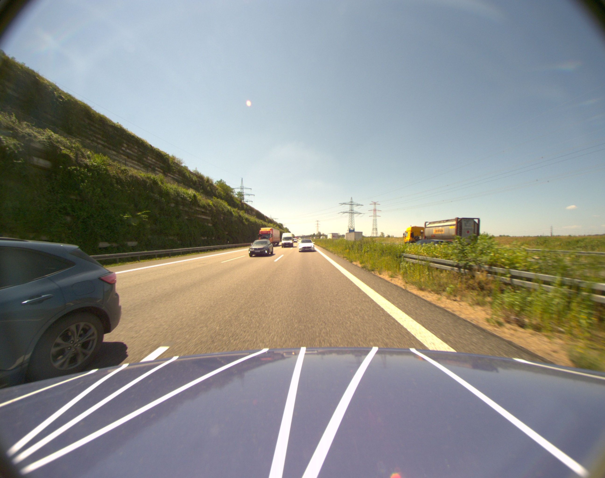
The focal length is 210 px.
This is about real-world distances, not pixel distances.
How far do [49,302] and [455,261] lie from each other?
814 centimetres

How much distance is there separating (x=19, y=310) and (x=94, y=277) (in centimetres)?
89

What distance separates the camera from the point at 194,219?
32.5m

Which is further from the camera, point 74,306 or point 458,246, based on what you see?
point 458,246

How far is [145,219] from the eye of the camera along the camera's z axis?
22.5 meters

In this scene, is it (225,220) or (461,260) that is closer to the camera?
(461,260)

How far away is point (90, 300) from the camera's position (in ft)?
8.79

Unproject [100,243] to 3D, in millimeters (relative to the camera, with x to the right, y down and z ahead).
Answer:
(-16123, 150, 16823)

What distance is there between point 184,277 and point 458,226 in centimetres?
2577

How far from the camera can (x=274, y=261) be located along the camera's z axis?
51.9 feet

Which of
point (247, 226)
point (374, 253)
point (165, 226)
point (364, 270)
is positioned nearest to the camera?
point (364, 270)

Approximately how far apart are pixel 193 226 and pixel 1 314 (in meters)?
32.4

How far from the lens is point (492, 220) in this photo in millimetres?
21141

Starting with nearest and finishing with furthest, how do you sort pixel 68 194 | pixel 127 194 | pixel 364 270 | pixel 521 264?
1. pixel 521 264
2. pixel 364 270
3. pixel 68 194
4. pixel 127 194

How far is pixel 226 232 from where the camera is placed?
4578 cm

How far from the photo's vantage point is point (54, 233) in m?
13.6

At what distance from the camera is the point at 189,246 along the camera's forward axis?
29.6 meters

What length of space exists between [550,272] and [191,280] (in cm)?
1046

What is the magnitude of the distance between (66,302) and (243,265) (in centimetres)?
1139

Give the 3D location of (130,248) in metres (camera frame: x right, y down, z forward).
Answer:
(-16.10, 0.66, 19.80)

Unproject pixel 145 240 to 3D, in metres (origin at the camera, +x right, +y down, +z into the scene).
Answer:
(-15.84, -0.07, 21.29)

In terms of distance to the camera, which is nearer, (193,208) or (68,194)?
(68,194)

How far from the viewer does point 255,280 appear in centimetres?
857
